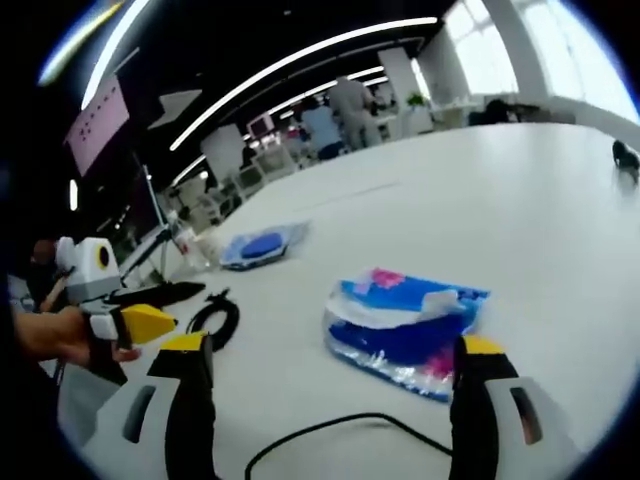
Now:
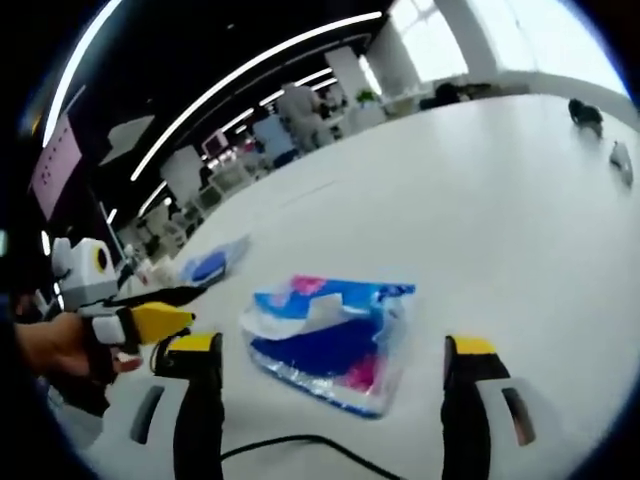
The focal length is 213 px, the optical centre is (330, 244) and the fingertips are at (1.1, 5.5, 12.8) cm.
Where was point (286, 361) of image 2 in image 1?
[367, 349]
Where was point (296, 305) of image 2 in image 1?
[379, 296]
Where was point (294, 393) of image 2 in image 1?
[373, 380]
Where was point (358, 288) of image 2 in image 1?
[437, 288]
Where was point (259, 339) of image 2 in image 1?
[343, 325]
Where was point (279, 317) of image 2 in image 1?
[368, 306]
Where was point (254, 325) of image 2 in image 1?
[341, 311]
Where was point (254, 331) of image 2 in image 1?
[343, 317]
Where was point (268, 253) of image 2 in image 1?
[328, 241]
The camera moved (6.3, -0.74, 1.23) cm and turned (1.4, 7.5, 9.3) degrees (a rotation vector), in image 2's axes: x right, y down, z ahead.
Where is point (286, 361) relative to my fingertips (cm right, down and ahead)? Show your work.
Same point in image 1: (367, 349)
Lens distortion: too large to triangulate
Depth ~ 15.7 cm
Right of the camera ~ -3.7 cm
Down from the camera ~ 9.9 cm
From the fingertips = (right, down, depth) - fingertips = (-3.7, 9.9, 15.7) - (1.1, 5.5, 12.8) = (-4.8, 4.4, 2.9) cm
Between the fingers? no
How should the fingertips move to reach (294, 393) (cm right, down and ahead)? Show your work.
Same point in image 1: (373, 380)
Lens distortion: too large to triangulate
Depth ~ 13.8 cm
Right of the camera ~ -2.9 cm
Down from the camera ~ 12.0 cm
From the fingertips = (right, down, depth) - fingertips = (-2.9, 12.0, 13.8) - (1.1, 5.5, 12.8) = (-4.0, 6.5, 1.0) cm
Between the fingers? no
